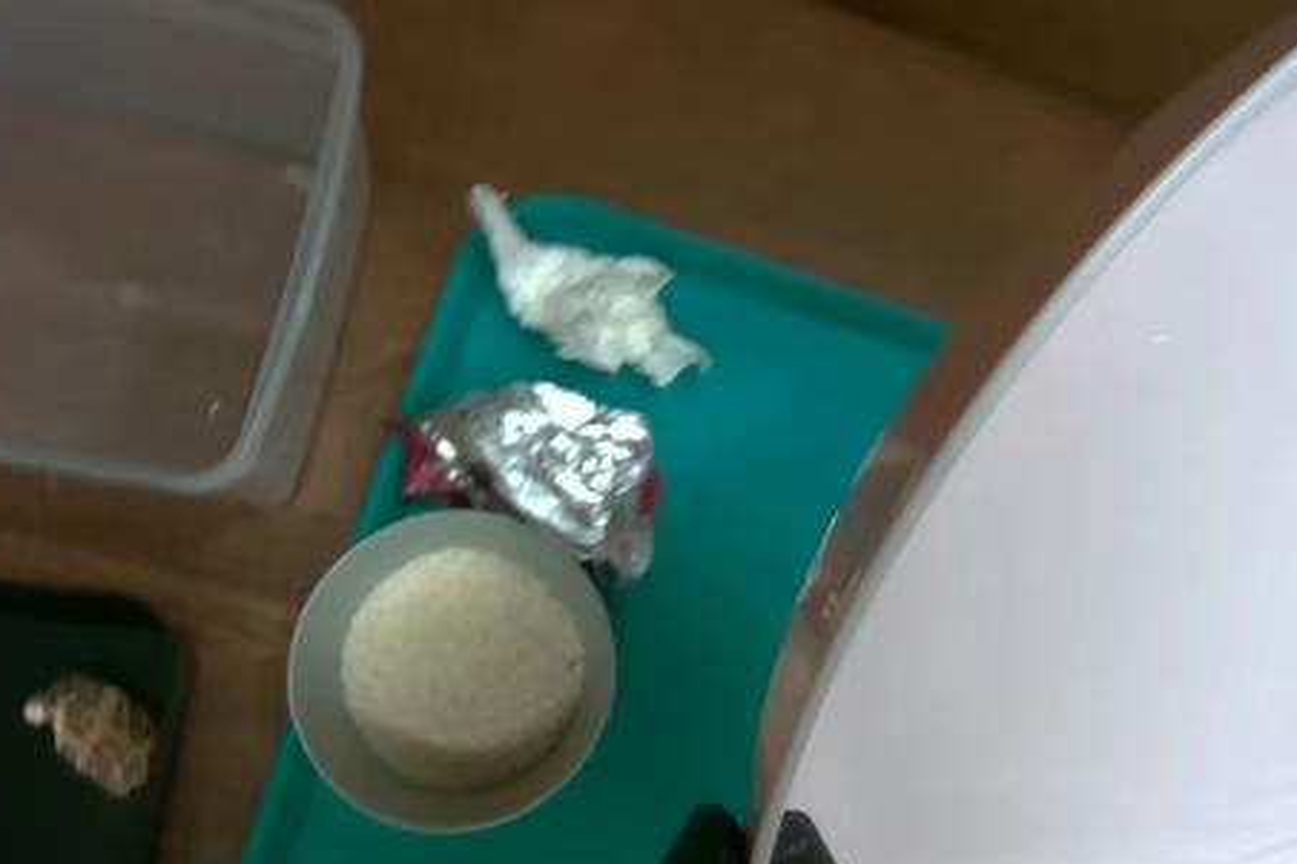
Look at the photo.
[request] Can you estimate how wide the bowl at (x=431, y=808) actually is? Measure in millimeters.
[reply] 121
